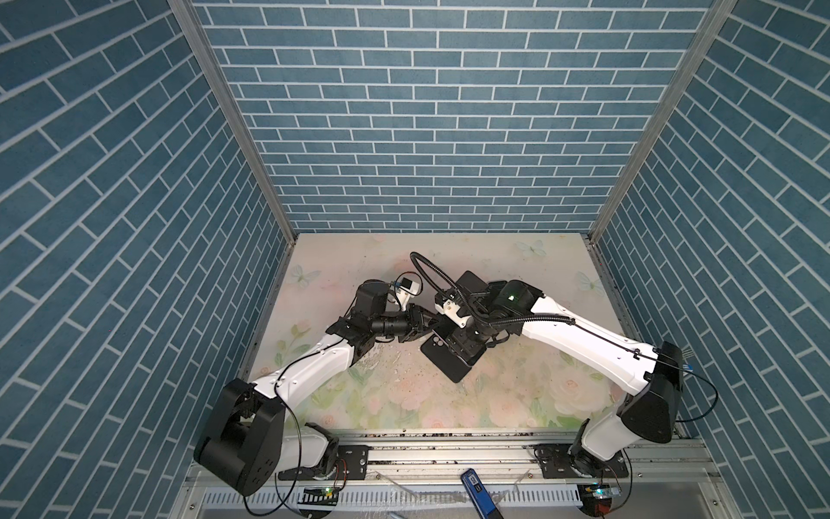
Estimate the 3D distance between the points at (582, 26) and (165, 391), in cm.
123.6
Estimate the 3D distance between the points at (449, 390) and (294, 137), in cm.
86.7
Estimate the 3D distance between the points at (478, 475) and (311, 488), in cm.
38.7
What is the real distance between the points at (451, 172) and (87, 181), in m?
0.843
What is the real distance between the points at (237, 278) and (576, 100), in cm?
109.0
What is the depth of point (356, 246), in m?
1.218
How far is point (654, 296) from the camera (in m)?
0.951
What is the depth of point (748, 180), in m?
0.665
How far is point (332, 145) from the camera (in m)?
0.981
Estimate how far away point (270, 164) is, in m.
1.032
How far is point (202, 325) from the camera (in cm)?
78.5
